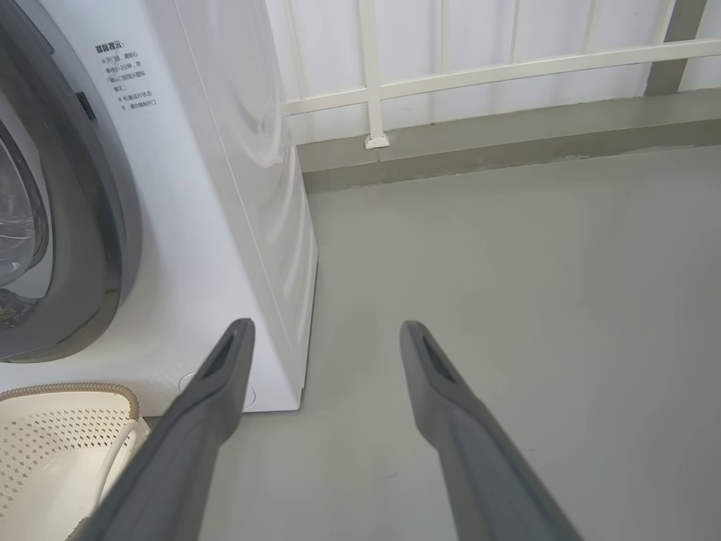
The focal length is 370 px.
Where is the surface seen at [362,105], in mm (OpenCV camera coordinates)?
(5, -459, 1026)

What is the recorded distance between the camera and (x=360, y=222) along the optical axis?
0.91m

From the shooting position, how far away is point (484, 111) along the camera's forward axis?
3.638 feet

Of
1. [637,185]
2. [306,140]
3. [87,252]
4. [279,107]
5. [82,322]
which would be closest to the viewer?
[87,252]

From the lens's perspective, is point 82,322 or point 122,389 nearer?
point 82,322

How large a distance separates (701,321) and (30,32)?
0.81 meters

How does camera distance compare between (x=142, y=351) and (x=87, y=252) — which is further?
(x=142, y=351)

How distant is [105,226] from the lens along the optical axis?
263 mm

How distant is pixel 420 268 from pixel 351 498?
0.43m

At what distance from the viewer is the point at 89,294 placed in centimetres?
30.0

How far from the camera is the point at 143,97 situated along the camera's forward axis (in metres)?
0.25

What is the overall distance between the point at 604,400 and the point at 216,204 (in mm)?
514

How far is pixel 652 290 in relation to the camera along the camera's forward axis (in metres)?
0.62

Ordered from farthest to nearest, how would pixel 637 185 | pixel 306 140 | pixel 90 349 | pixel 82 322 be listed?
pixel 306 140 > pixel 637 185 > pixel 90 349 > pixel 82 322

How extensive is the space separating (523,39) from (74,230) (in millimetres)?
1090

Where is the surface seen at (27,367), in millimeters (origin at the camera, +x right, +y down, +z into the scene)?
(-445, 131, 432)

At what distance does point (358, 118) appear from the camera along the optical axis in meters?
1.05

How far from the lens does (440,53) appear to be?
3.146ft

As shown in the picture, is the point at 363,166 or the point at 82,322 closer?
the point at 82,322

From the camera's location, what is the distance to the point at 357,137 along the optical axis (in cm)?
108.2

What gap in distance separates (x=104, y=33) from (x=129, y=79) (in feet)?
0.10

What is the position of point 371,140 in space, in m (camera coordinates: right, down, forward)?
(0.029, -0.357, 1.020)

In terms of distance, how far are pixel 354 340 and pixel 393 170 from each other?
0.55m
